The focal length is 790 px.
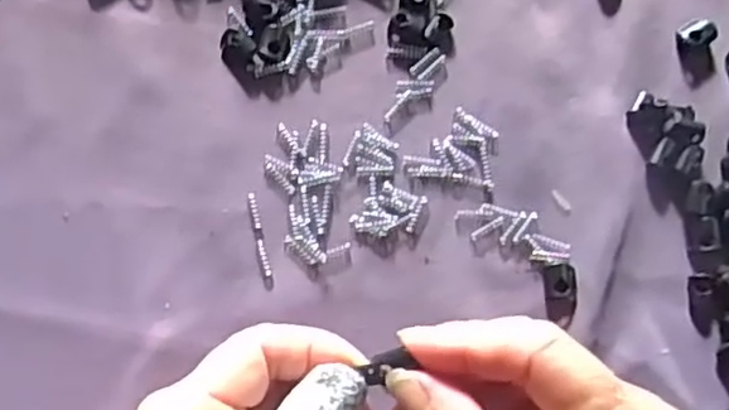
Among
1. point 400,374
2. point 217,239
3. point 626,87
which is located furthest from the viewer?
point 626,87

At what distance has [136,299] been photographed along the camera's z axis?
313mm

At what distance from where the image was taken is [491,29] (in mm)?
356

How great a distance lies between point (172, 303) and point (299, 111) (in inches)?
3.84

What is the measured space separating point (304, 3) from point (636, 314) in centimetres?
19.1

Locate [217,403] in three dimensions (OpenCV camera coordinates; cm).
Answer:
(-4.7, 6.4, 24.8)

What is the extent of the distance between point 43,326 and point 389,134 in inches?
6.45

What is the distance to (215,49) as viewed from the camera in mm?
339

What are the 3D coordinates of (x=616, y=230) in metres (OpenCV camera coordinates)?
(0.103, 0.011, 0.344)

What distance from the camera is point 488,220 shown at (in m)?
0.341

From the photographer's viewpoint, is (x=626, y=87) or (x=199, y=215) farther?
(x=626, y=87)

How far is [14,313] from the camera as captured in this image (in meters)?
0.303

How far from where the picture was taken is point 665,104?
1.151ft

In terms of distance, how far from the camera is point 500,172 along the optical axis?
347 millimetres

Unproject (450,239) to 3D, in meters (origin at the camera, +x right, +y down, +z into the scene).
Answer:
(0.035, 0.015, 0.340)

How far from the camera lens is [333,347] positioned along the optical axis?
269 mm

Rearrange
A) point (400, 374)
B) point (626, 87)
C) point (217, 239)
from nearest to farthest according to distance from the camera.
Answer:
point (400, 374) → point (217, 239) → point (626, 87)

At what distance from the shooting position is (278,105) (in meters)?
0.339

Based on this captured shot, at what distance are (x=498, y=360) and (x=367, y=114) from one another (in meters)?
0.137

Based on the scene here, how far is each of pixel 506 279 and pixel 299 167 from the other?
9.8 centimetres

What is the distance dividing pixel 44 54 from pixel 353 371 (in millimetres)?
191

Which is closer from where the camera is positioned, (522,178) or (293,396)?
(293,396)

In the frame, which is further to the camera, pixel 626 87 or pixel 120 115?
pixel 626 87
